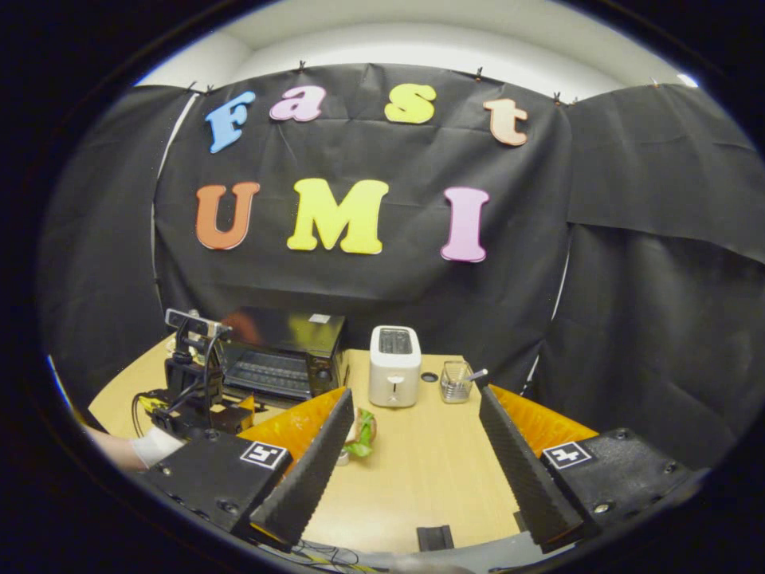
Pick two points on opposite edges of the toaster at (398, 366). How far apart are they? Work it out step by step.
Physical size ≈ 11.7 cm
Opposite edges: (370, 366), (420, 367)
Apparent size = √((420 - 370)² + (367 - 366)²) = 50 px
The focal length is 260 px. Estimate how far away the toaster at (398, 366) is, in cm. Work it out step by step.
Distance = focal length · physical size / apparent size = 260 · 11.7 / 50 = 60.8 cm
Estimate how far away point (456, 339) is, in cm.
101.0
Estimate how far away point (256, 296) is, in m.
0.920
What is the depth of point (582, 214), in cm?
79.9
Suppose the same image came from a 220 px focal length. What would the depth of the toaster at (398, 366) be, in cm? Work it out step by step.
Distance = focal length · physical size / apparent size = 220 · 11.7 / 50 = 51.5 cm
